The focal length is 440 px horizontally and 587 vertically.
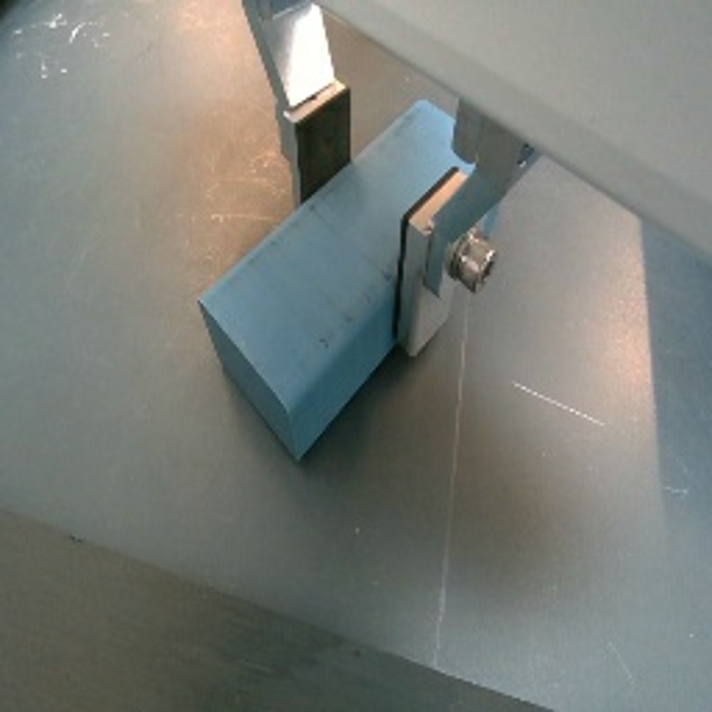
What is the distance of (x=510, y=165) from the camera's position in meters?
0.10

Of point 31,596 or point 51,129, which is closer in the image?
point 31,596

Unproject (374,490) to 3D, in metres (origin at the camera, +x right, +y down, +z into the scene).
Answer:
(0.008, 0.030, 0.127)

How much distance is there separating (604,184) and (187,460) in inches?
4.60

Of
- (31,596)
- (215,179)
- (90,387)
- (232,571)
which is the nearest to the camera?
(31,596)

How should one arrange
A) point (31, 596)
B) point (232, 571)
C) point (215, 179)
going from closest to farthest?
1. point (31, 596)
2. point (232, 571)
3. point (215, 179)

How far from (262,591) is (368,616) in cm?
2.9

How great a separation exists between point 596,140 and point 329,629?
100 millimetres

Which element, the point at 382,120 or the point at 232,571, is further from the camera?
the point at 382,120

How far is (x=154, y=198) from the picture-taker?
17.4 cm

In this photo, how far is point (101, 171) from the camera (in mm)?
181

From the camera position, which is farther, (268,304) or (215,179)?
(215,179)

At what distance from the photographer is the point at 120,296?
0.507 feet

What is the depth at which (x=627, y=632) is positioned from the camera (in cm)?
11.2

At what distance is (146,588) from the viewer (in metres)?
0.10

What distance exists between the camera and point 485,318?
0.500 ft

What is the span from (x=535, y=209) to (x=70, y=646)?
0.598ft

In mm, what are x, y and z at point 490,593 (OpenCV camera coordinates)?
(38, 48, 116)

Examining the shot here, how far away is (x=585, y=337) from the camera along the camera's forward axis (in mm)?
150

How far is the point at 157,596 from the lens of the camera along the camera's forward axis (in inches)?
4.02

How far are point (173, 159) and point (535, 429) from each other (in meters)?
0.16

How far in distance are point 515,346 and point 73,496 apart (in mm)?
143

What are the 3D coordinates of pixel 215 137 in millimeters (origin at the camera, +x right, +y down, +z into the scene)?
(-58, -72, 189)
